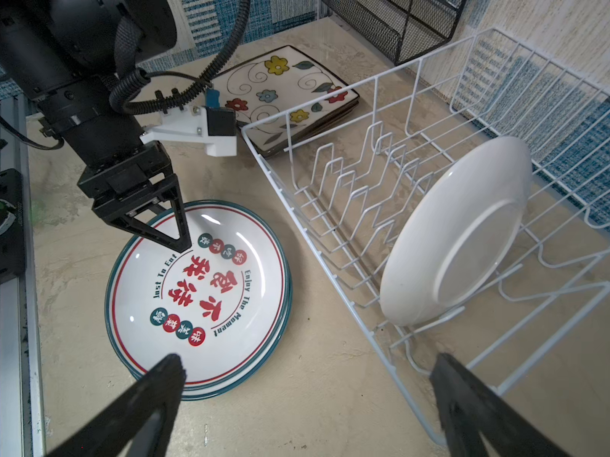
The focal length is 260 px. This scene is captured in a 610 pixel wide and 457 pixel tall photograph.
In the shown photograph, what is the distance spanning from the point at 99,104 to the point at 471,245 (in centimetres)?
32.0

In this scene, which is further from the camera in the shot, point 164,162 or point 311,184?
point 311,184

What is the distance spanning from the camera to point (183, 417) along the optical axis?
276 millimetres

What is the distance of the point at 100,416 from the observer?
0.222ft

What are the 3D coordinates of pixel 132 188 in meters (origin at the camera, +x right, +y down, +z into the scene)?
(-0.149, -0.033, 0.224)

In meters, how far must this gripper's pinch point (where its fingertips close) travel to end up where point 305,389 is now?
0.221

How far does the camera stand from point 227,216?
0.344 m

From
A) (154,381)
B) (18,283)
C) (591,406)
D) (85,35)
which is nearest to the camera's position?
(154,381)

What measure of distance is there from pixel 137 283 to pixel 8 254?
0.211 metres

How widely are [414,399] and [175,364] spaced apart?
277 mm

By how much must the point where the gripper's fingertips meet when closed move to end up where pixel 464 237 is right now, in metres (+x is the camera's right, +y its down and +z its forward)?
(0.122, -0.043, 0.102)

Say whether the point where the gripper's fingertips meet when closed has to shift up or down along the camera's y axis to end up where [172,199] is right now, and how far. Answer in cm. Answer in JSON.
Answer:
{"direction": "up", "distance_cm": 7.4}

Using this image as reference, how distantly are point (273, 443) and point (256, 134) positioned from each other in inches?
14.92

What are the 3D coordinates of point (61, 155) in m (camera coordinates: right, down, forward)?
(-0.423, -0.119, 0.452)

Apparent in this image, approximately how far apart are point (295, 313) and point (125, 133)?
9.72 inches

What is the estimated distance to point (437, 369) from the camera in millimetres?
91

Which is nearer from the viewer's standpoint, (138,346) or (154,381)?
(154,381)

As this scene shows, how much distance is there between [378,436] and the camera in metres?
0.263

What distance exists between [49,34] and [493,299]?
48.9 cm

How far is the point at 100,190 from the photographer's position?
21.3 centimetres

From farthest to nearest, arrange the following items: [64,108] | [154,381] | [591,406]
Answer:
[591,406], [64,108], [154,381]

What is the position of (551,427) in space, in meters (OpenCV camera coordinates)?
(0.253, 0.191, 0.261)

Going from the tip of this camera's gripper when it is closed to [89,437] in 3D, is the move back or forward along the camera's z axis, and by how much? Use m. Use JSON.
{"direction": "back", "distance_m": 0.033}

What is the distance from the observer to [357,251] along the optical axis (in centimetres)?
35.7

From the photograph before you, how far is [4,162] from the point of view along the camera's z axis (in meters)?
0.443

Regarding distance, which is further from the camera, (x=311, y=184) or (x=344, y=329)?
(x=311, y=184)

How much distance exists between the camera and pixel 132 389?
0.252 feet
